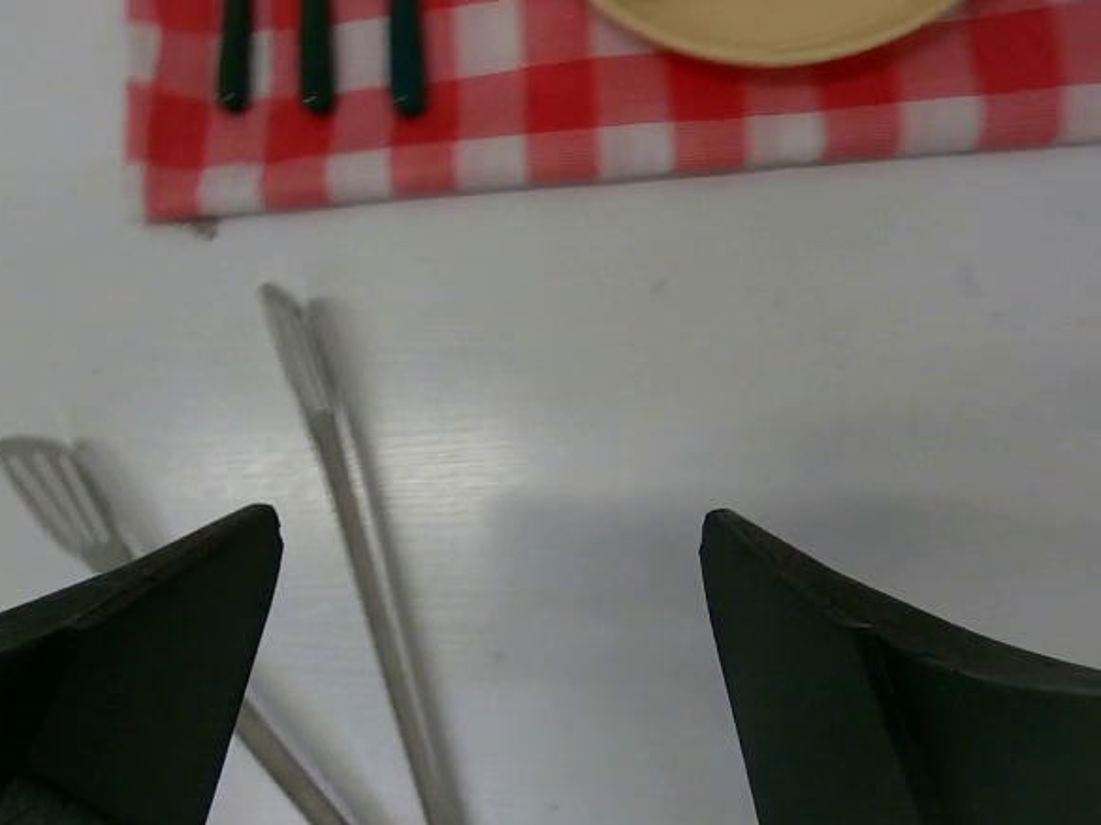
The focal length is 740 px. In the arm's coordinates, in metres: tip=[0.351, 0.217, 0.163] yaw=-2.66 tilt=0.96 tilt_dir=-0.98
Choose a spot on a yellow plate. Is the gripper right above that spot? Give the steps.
Yellow plate: at (731, 23)
Where the gripper would land: (560, 510)
Gap right in the picture ≈ 0.068 m
Gap up in the picture ≈ 0.190 m
Picture right, in the arm's axes = (cos(yaw), sin(yaw)) = (cos(-2.66), sin(-2.66)) = (-0.886, -0.463)
Picture up, in the arm's axes = (-sin(yaw), cos(yaw)) = (0.463, -0.886)
Move = gap right × picture right + gap up × picture up = 0.068 × (-0.886, -0.463) + 0.190 × (0.463, -0.886) = (0.028, -0.200) m
Goal = tip + move = (0.351, 0.217) + (0.028, -0.200) = (0.379, 0.017) m
Distance to move = √(0.028² + (-0.200)²) = 0.202 m
Lined up (within 0.02 m)? 0.202 ≥ 0.02, so no
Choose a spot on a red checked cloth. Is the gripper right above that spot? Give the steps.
Red checked cloth: at (542, 93)
Where the gripper would land: (560, 510)
Gap right in the picture ≈ -0.006 m
Gap up in the picture ≈ 0.166 m
Picture right, in the arm's axes = (cos(yaw), sin(yaw)) = (cos(-2.66), sin(-2.66)) = (-0.886, -0.463)
Picture up, in the arm's axes = (-sin(yaw), cos(yaw)) = (0.463, -0.886)
Move = gap right × picture right + gap up × picture up = -0.006 × (-0.886, -0.463) + 0.166 × (0.463, -0.886) = (0.082, -0.144) m
Goal = tip + move = (0.351, 0.217) + (0.082, -0.144) = (0.433, 0.073) m
Distance to move = √(0.082² + (-0.144)²) = 0.166 m
Lined up (within 0.02 m)? 0.166 ≥ 0.02, so no
